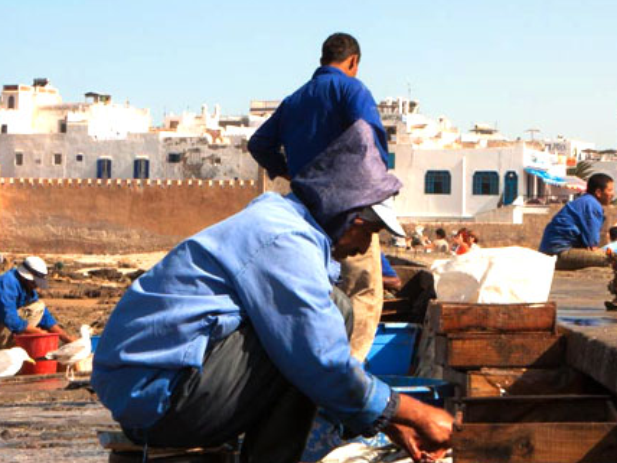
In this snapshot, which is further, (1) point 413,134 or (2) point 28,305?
(1) point 413,134

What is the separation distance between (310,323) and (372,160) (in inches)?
33.8

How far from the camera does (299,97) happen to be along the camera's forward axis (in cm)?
681

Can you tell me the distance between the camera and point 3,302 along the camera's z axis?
12.3 metres

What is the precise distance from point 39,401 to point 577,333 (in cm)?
479

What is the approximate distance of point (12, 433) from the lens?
26.2ft

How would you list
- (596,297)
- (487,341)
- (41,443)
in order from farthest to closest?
(596,297) > (41,443) > (487,341)

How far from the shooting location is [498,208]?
67.7 meters

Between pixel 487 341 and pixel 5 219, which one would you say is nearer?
pixel 487 341

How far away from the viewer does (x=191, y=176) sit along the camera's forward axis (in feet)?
240

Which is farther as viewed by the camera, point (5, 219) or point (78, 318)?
point (5, 219)

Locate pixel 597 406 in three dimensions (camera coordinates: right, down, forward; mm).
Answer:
(911, 548, 4854)

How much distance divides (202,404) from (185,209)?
61.4 meters

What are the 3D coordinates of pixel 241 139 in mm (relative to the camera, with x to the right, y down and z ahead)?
(-3354, -4613, 75706)

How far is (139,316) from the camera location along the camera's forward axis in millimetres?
4600

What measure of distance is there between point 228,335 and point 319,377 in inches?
12.5

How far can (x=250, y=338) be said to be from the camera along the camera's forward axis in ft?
15.2

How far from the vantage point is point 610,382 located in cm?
553

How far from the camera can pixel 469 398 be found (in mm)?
5009

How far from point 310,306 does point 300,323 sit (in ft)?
0.19

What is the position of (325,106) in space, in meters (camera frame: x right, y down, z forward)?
(0.07, -0.56, 6.72)

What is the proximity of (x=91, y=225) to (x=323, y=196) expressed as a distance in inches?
2440

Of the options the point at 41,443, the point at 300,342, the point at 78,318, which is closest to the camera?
the point at 300,342
